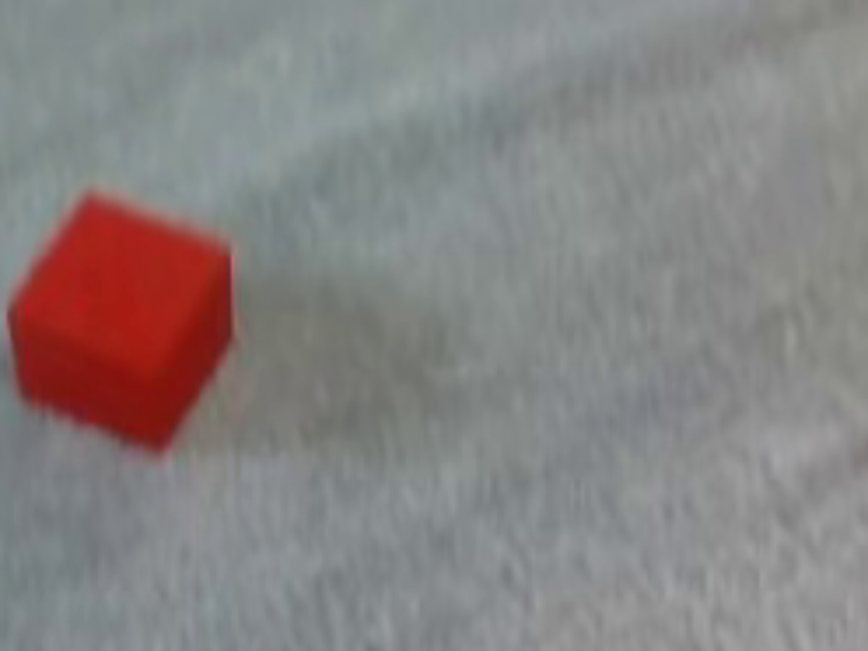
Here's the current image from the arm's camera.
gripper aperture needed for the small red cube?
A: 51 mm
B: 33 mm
A
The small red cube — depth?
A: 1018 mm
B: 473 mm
B
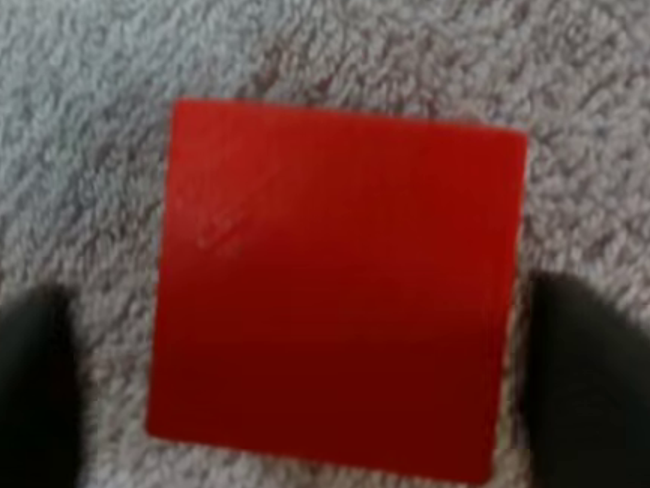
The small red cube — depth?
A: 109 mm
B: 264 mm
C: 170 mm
A
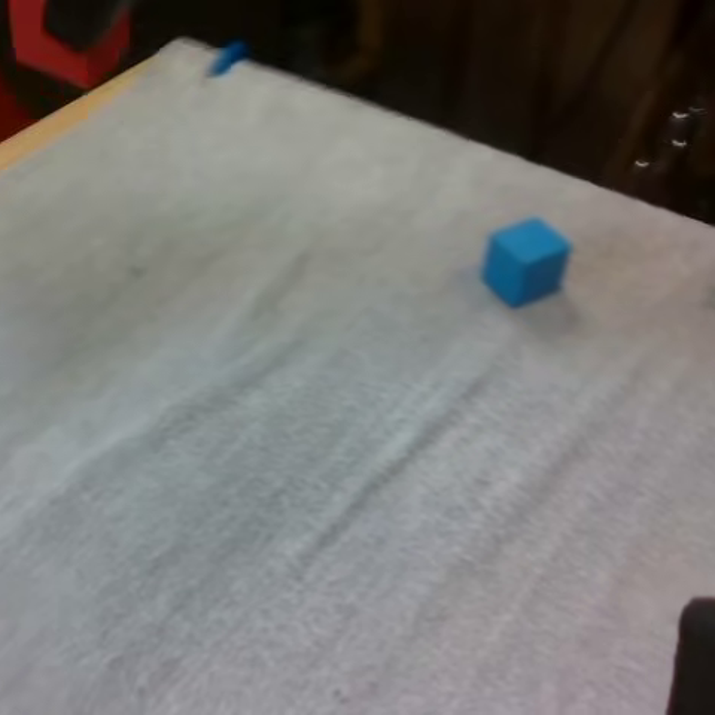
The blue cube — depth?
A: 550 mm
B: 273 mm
A
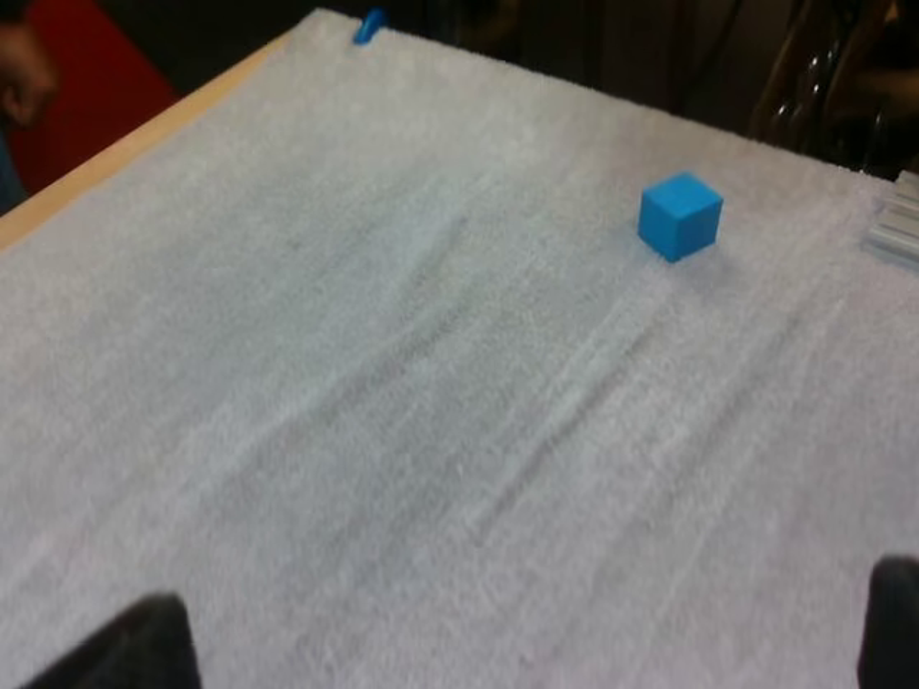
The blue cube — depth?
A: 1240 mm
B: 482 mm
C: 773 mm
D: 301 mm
B
